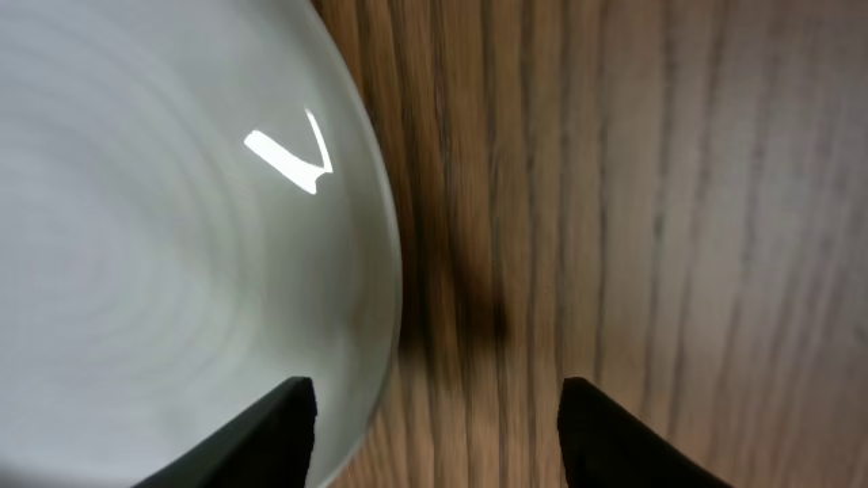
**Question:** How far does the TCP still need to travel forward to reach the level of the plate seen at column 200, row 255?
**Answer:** around 24 millimetres

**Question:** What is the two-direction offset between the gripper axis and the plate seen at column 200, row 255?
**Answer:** 56 millimetres to the left / 24 millimetres up

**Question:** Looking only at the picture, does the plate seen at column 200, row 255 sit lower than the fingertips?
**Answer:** no

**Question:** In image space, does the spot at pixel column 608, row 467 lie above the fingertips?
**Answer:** no

